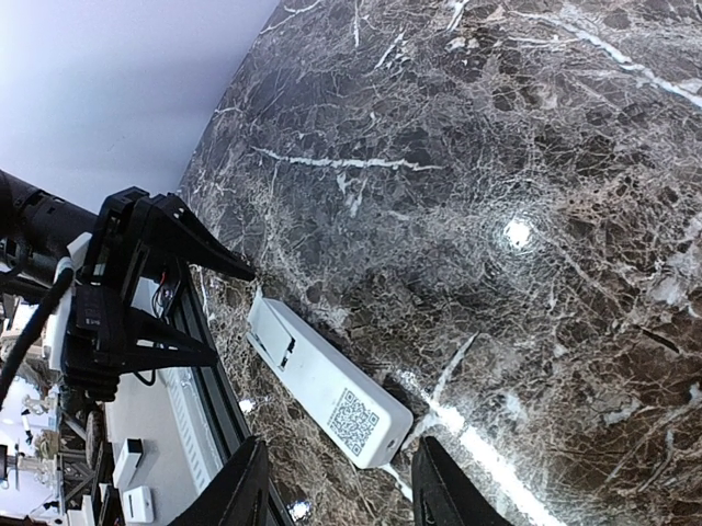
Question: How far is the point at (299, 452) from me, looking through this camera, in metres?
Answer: 0.230 m.

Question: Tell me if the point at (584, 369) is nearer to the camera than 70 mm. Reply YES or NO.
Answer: NO.

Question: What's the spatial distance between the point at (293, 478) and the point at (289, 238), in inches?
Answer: 7.3 in.

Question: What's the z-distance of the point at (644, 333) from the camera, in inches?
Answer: 4.3 in.

